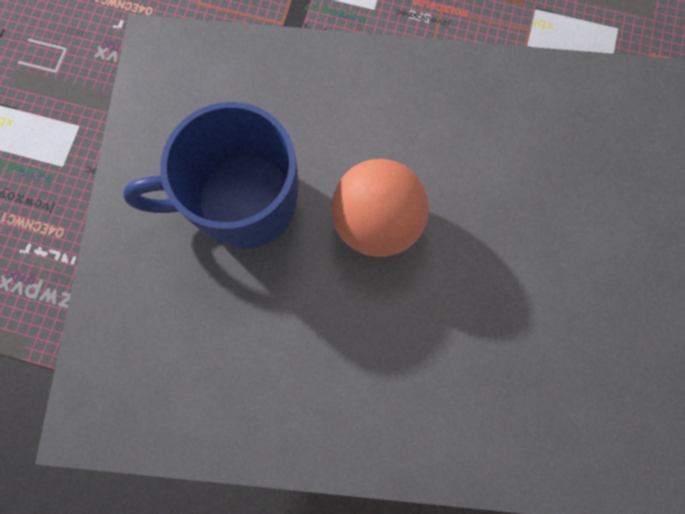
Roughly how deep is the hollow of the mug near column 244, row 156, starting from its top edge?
approximately 6.7 cm
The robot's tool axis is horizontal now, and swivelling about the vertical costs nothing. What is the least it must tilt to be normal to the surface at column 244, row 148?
approximately 8°
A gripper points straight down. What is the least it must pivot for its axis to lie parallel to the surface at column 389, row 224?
approximately 53°
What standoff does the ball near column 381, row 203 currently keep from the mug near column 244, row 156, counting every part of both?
approximately 2.4 cm
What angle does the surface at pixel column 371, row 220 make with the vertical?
approximately 55°
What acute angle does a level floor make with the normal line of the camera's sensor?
approximately 77°
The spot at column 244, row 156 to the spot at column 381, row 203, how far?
approximately 12.7 cm
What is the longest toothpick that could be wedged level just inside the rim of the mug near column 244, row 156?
approximately 7.6 cm
